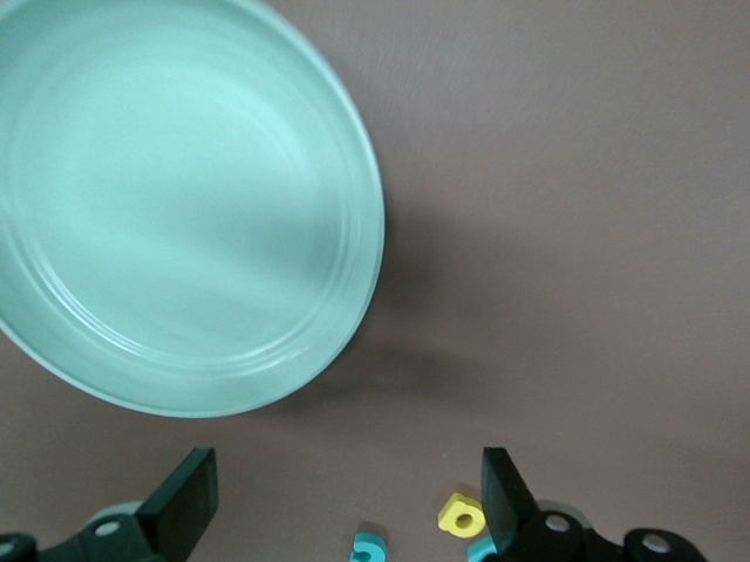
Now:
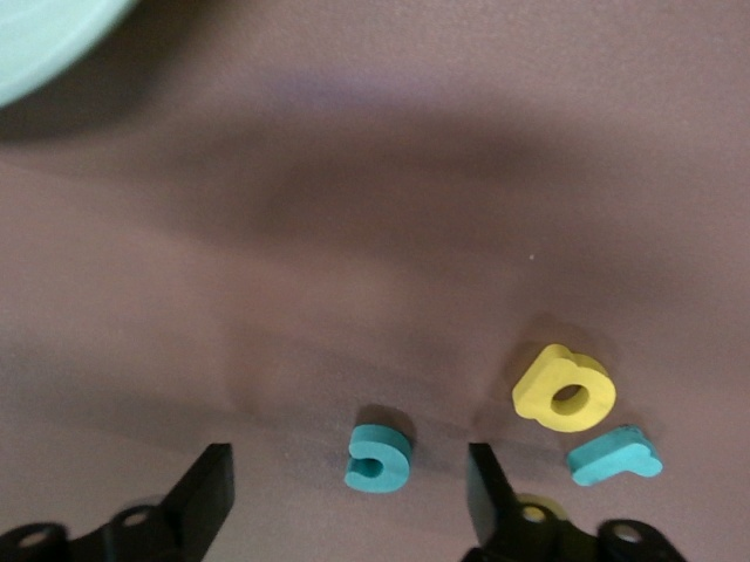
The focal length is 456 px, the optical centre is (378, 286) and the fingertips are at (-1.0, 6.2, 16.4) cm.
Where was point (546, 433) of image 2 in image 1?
[454, 538]
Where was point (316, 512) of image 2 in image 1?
out of view
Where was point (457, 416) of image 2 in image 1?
[410, 528]
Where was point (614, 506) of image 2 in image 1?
out of view
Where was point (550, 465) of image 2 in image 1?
[458, 555]
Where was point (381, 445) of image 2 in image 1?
[371, 544]
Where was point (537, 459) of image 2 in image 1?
[452, 552]
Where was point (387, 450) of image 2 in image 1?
[374, 547]
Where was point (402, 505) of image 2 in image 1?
out of view
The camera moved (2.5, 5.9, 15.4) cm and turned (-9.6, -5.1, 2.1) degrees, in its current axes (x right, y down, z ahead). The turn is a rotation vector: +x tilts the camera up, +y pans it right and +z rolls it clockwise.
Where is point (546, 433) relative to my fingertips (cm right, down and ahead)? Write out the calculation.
Match in image 1: (454, 538)
Lens distortion: small
With the camera's turn undone = (454, 538) rotated by (9.6, 5.1, -2.1) degrees = (497, 446)
Parallax in x = 497 - 546 = -49 px
Pixels from centre = 497 - 378 = 119 px
Depth = (focal length * move right - pixels from centre * move ahead) / parallax = (456 * 2.5 - 119 * 15.4) / (-49) = (1140 - 1832.6) / (-49) = -692.6 / (-49) = 14.1 cm
Right of the camera = (x - centre x) * depth / focal length = (546 - 378) * 14.1 / 456 = 5.2 cm
Down from the camera = (y - centre y) * depth / focal length = (433 - 286) * 14.1 / 456 = 4.5 cm
From the fingertips = (right, down, depth) - fingertips = (5.2, 4.5, 14.1) - (-1.0, 6.2, 16.4) = (6.2, -1.7, -2.3) cm
If I closed now, would that point be between the fingertips? no
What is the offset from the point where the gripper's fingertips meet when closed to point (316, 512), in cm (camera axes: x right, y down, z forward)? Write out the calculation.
Match in image 1: out of view, so can't triangulate
Depth ~ 17.3 cm
Right of the camera = (x - centre x) * depth / focal length = (316 - 378) * 17.3 / 456 = -2.4 cm
Down from the camera = (y - centre y) * depth / focal length = (512 - 286) * 17.3 / 456 = 8.6 cm
From the fingertips = (right, down, depth) - fingertips = (-2.4, 8.6, 17.3) - (-1.0, 6.2, 16.4) = (-1.4, 2.4, 0.9) cm
If I closed now, would that point be between the fingertips? no
